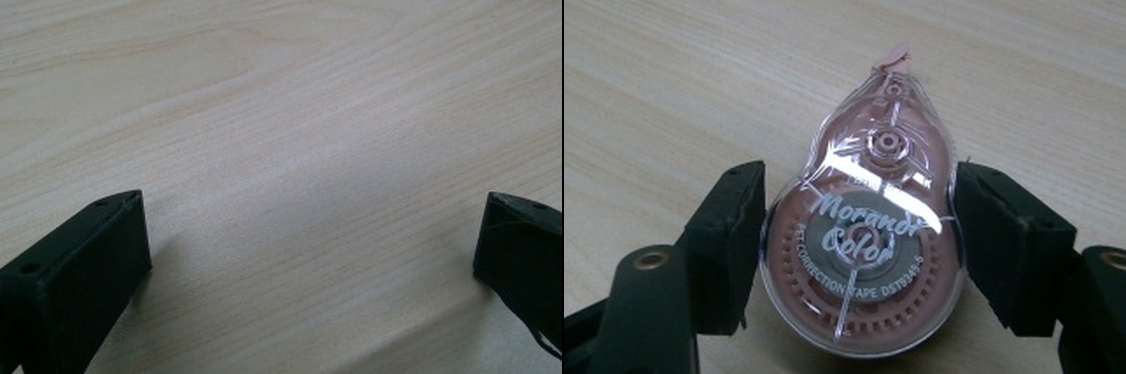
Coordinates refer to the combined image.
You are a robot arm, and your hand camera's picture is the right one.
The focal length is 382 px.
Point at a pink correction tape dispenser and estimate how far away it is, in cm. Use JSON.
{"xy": [867, 236], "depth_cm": 7.9}
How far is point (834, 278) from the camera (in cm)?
7.7
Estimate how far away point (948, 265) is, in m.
0.08
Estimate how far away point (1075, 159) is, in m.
0.12
